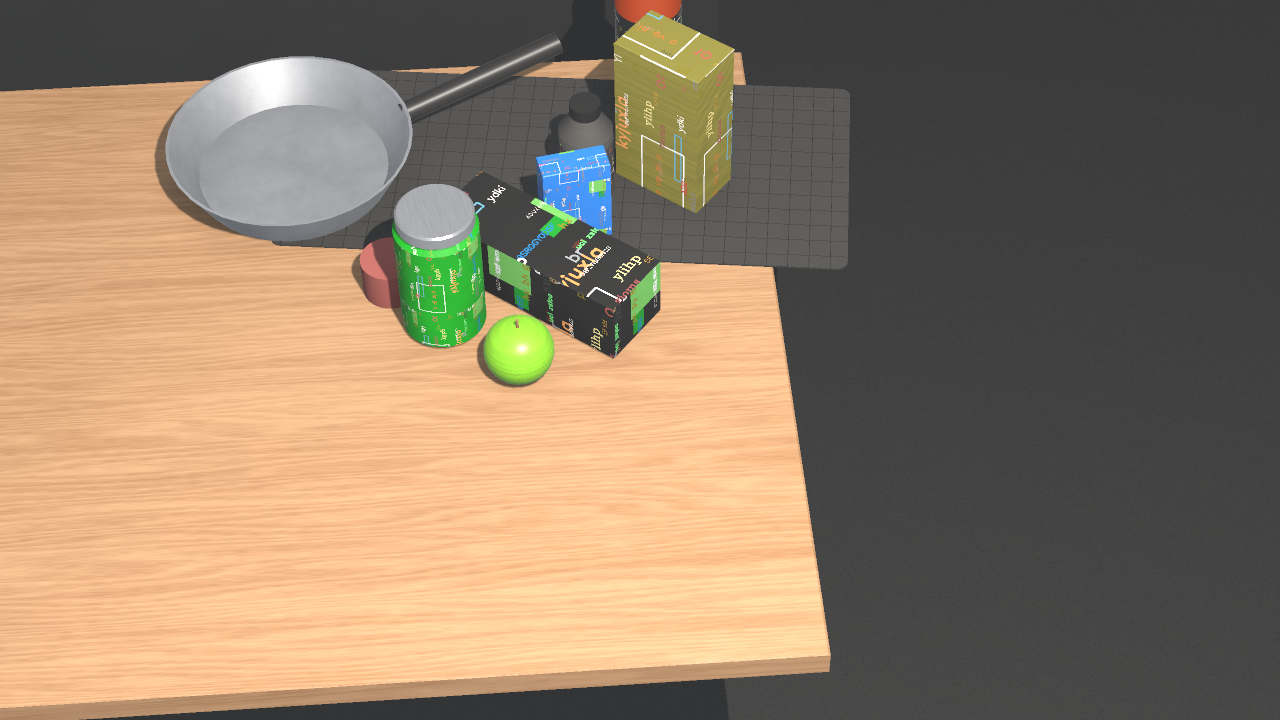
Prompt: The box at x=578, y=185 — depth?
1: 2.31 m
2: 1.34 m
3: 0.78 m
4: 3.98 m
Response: 1

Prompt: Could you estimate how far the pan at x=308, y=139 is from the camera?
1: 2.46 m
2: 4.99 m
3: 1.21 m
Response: 1

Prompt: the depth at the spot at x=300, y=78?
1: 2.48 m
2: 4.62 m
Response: 1

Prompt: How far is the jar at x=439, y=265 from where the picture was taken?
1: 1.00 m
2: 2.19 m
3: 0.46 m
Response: 2

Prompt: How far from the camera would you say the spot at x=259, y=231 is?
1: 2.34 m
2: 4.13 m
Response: 1

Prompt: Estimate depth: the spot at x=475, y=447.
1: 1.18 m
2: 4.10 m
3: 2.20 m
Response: 3

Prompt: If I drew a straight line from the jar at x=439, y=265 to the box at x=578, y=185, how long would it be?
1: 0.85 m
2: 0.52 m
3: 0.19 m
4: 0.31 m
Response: 3

